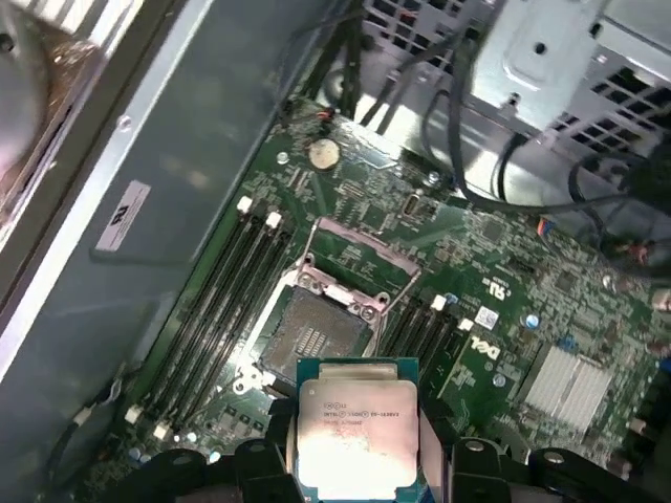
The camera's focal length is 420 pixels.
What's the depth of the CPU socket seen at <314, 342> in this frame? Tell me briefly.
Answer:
Roughly 271 mm from the viewpoint.
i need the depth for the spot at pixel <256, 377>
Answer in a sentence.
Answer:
It's roughly 270 mm from the lens.
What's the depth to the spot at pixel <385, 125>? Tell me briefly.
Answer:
Roughly 295 mm.
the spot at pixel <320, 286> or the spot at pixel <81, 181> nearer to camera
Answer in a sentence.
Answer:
The spot at pixel <81, 181> is closer to the camera.
